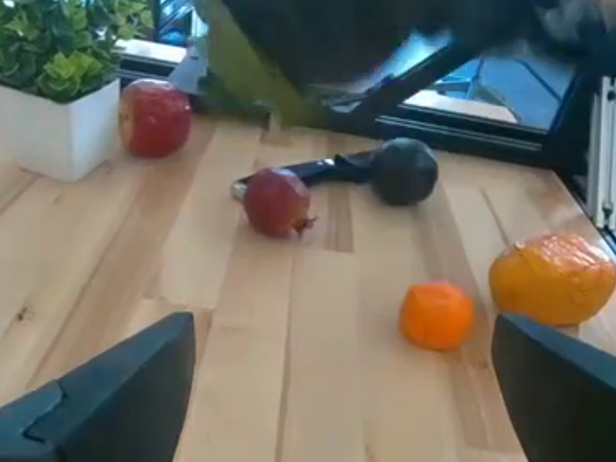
Q: What width must the gripper clear to close on the red apple in m?
A: Somewhere near 0.057 metres.
Q: How much is the distance from the red apple @ x=156, y=116 to the larger orange fruit @ x=552, y=279 in m?
A: approx 0.317 metres
Q: Is the maroon fruit @ x=275, y=202 farther from the camera than the black handle, or is it the other way around?
A: The black handle is further.
Q: How far into the scene is the larger orange fruit @ x=552, y=279, counting from the camera in m?
A: Its depth is about 0.333 metres.
Q: please estimate depth for the red apple
I need it in m.
A: Its depth is about 0.433 metres.
